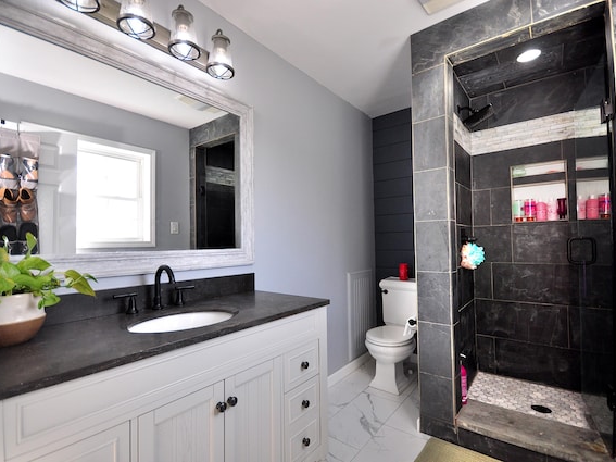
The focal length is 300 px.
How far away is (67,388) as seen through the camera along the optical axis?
76 cm

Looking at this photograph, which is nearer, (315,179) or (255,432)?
(255,432)

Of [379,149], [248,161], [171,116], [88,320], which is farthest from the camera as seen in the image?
[379,149]

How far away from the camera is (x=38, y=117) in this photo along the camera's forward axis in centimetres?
113

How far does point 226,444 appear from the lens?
3.59 feet

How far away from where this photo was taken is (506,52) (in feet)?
6.28

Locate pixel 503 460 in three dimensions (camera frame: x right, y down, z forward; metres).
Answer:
(1.07, 1.26, 1.66)

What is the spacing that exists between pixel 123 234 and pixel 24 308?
0.50 m

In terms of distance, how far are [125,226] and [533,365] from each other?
295 cm

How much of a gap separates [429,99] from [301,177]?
3.30 feet

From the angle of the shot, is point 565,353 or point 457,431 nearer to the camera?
point 457,431

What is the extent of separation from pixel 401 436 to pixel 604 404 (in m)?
1.10

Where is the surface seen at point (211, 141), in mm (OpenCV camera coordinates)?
(-550, -508, 1717)

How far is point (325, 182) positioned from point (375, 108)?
3.49 ft

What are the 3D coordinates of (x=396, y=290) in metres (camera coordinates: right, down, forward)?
(0.79, 0.54, 2.71)

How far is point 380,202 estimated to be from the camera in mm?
3191

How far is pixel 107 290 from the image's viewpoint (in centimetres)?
127

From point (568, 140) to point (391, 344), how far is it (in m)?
2.00

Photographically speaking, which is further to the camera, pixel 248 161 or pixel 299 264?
pixel 299 264

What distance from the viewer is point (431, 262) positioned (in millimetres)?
1873

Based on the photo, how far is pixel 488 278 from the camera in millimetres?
2522

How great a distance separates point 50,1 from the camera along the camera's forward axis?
1159mm

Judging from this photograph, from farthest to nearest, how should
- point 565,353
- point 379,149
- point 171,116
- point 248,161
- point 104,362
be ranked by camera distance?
point 379,149 → point 565,353 → point 248,161 → point 171,116 → point 104,362
